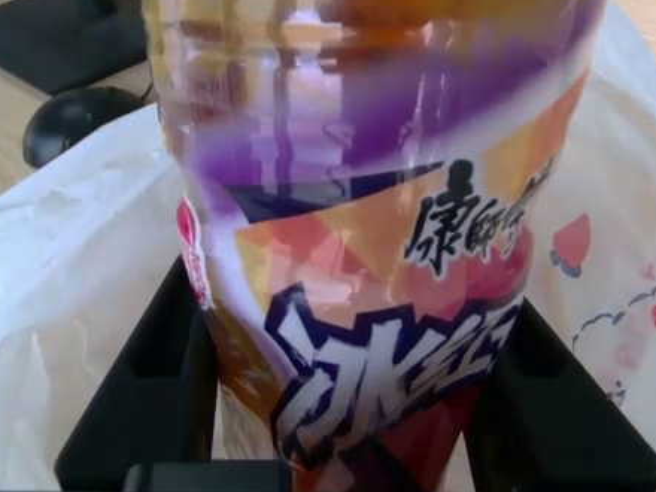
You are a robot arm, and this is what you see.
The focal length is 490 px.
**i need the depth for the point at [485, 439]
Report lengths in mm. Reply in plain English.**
The z-distance from the camera to the point at [485, 439] is 87 mm.

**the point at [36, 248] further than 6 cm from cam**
yes

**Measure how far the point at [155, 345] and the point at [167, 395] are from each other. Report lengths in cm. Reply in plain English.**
The direct distance between the point at [155, 345] and the point at [167, 395] works out to 1.4 cm.

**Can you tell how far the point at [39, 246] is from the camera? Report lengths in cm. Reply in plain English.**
The point at [39, 246] appears at a camera distance of 14.7 cm.

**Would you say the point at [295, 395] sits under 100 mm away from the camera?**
yes

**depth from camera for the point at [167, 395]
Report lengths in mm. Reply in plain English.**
The point at [167, 395] lies at roughly 74 mm from the camera.

